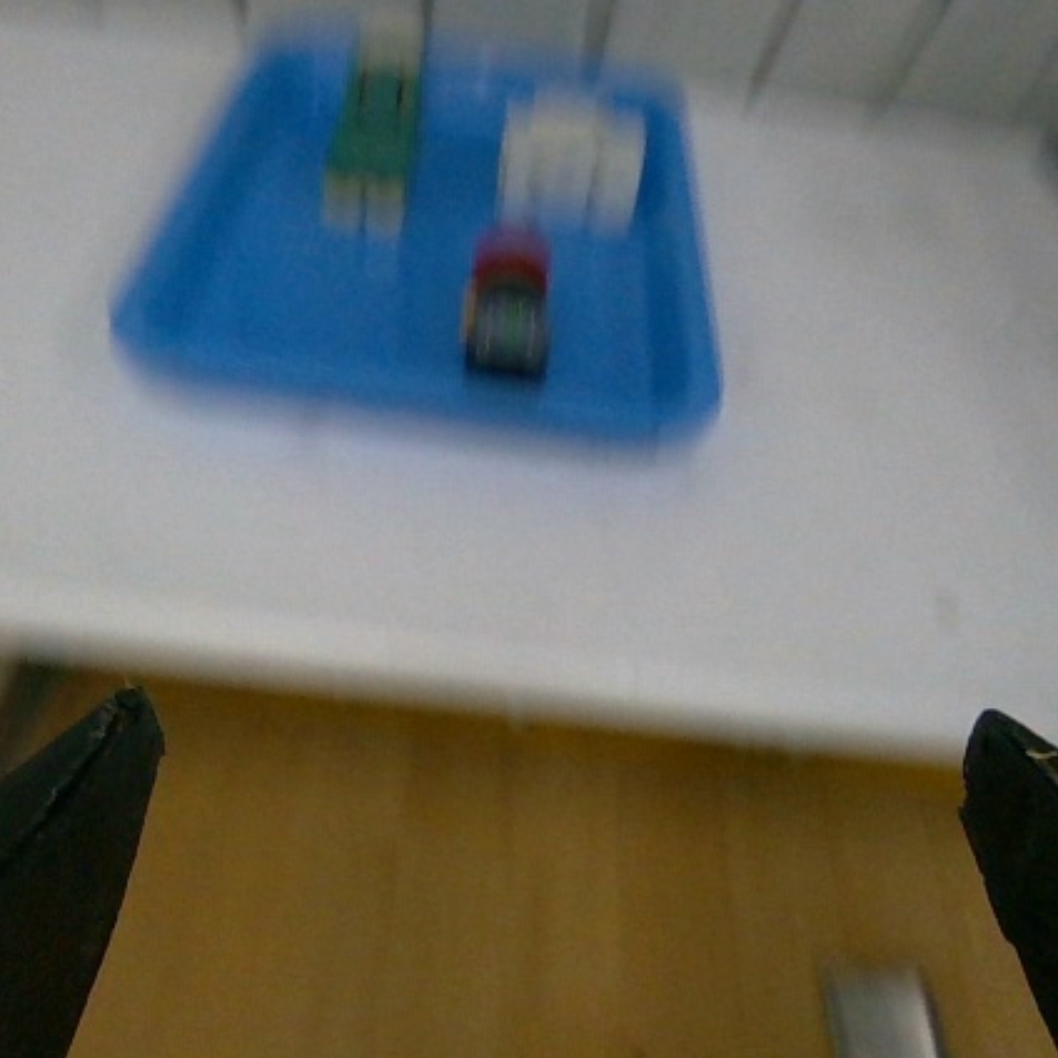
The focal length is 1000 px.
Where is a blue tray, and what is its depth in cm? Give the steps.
Position in the image: (255, 300)
Edges: (186, 183), (704, 264)
Span in the image = sqrt((704 - 186)^2 + (264 - 183)^2) = 524 px
Real span: about 26.0 cm
Distance from the camera = focal length * real span / span in the image = 1000 * 26.0 / 524 = 49.6 cm
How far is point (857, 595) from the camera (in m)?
0.401
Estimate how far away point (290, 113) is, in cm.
60.0
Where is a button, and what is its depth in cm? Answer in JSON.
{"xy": [507, 313], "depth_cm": 43.8}
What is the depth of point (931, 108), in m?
0.661
